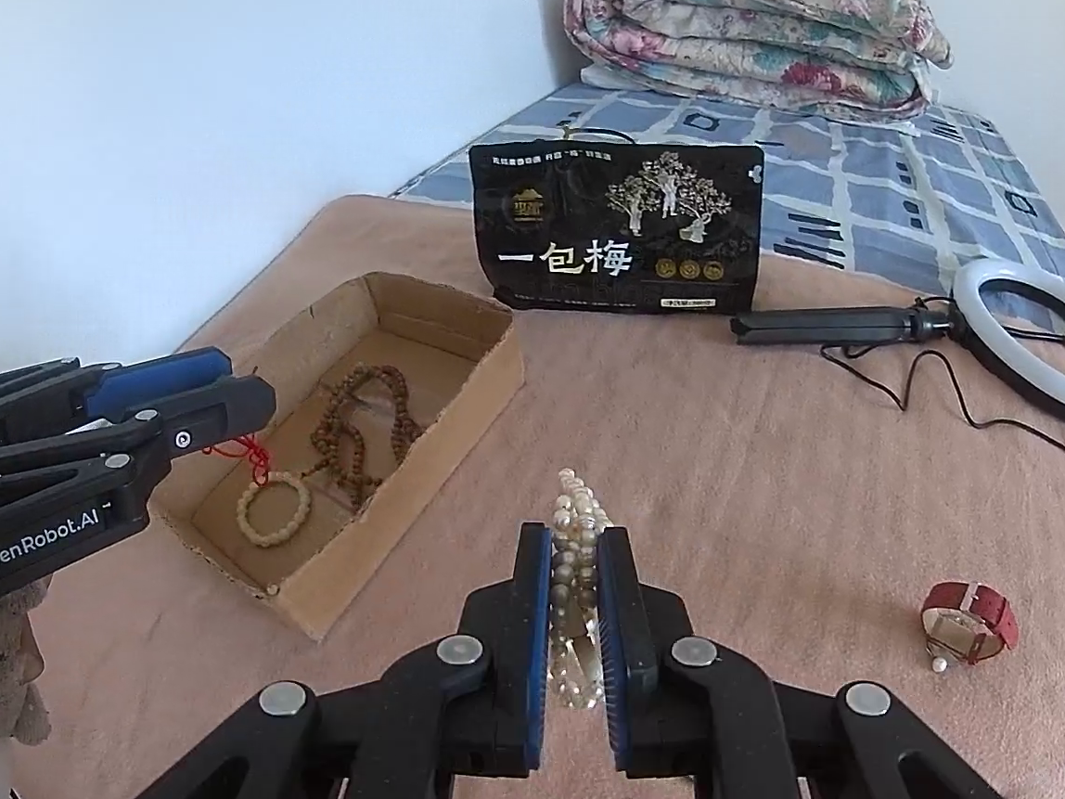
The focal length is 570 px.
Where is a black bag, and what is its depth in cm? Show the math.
Pixel: (582, 224)
Endpoints: (475, 221), (759, 231)
Size in the image = sqrt((759 - 475)^2 + (231 - 221)^2) = 284 px
True size: about 23.3 cm
Depth = focal length * true size / size in the image = 570 * 23.3 / 284 = 46.8 cm
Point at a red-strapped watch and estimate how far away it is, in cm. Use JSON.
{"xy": [953, 626], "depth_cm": 25.8}
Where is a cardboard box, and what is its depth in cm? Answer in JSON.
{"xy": [453, 341], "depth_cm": 45.7}
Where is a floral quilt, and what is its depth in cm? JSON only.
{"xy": [798, 32], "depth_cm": 82.9}
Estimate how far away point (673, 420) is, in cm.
40.1
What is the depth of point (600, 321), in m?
0.487
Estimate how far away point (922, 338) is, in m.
0.435
